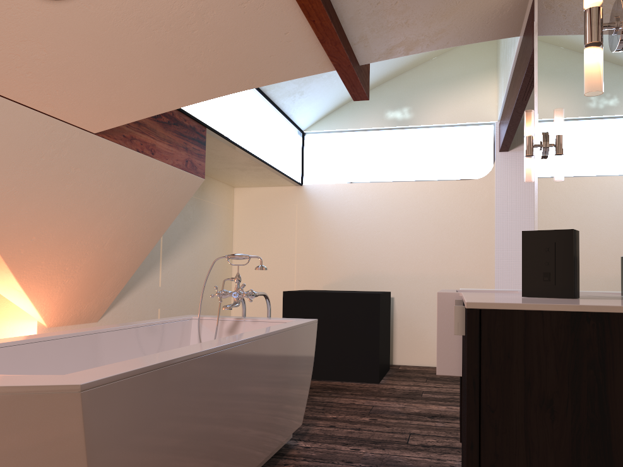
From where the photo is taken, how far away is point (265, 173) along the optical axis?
5533mm

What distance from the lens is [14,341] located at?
1.91m

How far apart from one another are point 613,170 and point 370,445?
2.07 metres

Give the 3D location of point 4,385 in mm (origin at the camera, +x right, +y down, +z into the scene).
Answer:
(-638, 316, 1148)

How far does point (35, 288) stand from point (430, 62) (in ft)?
15.0

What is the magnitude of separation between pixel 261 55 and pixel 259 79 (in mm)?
215

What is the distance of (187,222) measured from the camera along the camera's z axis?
5273 mm

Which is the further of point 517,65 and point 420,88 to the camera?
point 420,88

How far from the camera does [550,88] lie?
242 cm

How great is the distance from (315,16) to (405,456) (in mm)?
2158

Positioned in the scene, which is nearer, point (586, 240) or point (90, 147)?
point (586, 240)

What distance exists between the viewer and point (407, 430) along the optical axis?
326 centimetres

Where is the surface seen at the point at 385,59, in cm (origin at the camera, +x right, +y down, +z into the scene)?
(44, -103, 335)

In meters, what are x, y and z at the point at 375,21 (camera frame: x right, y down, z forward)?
(0.33, -1.08, 2.89)

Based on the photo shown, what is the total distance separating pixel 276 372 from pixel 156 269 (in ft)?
8.36

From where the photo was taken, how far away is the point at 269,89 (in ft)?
16.5

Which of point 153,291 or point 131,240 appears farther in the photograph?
point 153,291

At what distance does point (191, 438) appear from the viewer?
1690mm

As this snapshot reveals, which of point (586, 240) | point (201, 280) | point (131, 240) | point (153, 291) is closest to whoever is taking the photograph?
point (586, 240)

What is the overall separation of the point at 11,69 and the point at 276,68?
1.28 m

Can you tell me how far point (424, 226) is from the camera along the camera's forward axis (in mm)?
5820

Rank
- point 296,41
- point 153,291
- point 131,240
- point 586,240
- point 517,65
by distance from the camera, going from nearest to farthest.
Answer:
point 586,240 < point 296,41 < point 131,240 < point 517,65 < point 153,291

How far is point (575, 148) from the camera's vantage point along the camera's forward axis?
1888 mm
